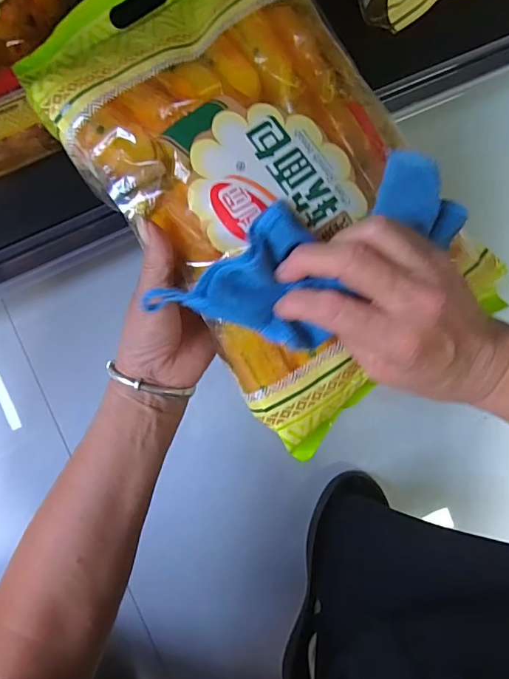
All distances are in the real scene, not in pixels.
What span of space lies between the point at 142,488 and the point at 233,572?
0.298 metres

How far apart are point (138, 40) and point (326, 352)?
0.818 ft

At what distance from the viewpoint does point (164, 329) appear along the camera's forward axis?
316 mm

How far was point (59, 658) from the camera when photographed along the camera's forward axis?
0.304 m

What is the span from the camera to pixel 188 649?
22.12 inches

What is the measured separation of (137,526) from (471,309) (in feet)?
0.891

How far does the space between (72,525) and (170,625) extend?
12.67 inches

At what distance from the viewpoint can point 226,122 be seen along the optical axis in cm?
28.2

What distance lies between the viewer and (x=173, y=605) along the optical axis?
1.859ft

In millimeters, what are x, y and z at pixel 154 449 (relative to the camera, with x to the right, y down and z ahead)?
(-72, 78, 338)

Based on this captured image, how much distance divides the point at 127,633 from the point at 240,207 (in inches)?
20.24

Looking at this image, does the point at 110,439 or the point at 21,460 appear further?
the point at 21,460

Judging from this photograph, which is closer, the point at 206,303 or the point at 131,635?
the point at 206,303

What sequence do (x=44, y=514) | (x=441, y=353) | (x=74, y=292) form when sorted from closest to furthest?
(x=441, y=353) < (x=44, y=514) < (x=74, y=292)

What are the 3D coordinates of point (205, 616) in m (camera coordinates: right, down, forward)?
(-0.058, 0.326, 0.568)

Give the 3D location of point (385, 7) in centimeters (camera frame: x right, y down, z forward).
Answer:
(12.4, -31.5, 42.2)

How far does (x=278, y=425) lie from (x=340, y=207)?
151 mm

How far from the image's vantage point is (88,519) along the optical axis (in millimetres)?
320

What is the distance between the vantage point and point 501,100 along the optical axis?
0.592 m

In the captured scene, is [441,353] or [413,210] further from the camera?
[413,210]

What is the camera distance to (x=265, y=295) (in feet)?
0.948

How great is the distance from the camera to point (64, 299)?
1.753ft

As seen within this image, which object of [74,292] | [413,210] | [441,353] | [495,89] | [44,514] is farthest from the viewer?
[495,89]
